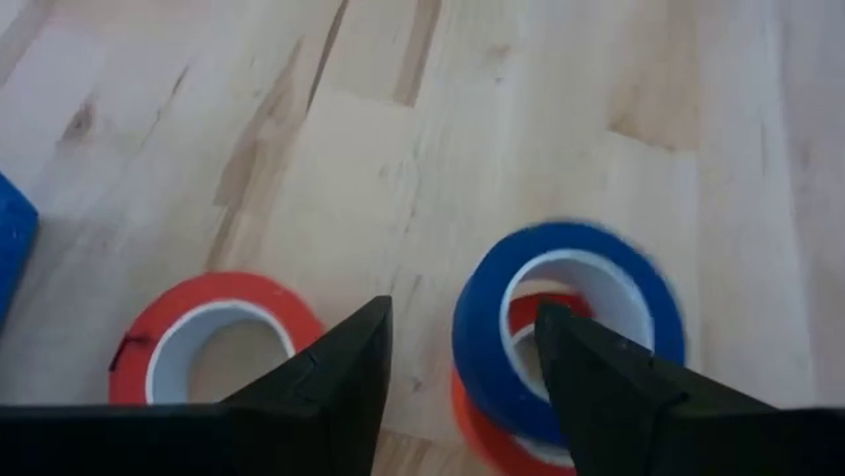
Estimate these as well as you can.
> Which way and how far, on each of its three axes, should the hand travel to reach the red roll at (218, 345)?
You'd move 3.3 in to the left, 1.1 in down and 1.2 in forward.
> L/R offset to the blue-with-red tape roll at (479, 331) from the tips?
Close to 0.2 in to the right.
> For the hand to aim right at the blue-with-red tape roll at (479, 331), up or down according to its camera?
That's a move down.
